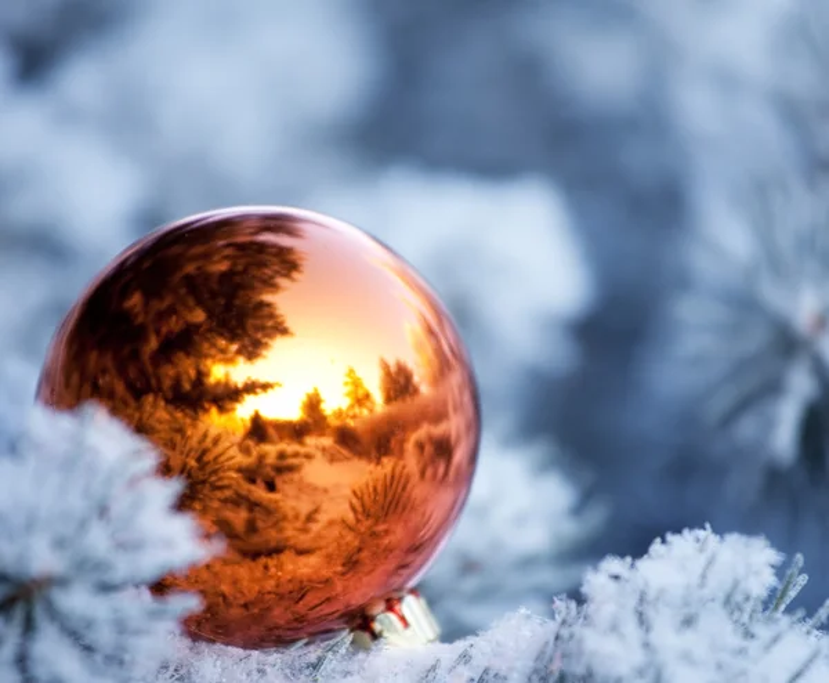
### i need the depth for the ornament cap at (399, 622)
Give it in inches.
approx. 9.1 inches

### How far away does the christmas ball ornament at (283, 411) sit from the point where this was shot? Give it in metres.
approx. 0.199 metres

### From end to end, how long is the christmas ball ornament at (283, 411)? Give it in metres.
approx. 0.066 metres

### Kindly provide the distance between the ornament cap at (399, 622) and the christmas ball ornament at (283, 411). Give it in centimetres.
approx. 4.9 centimetres

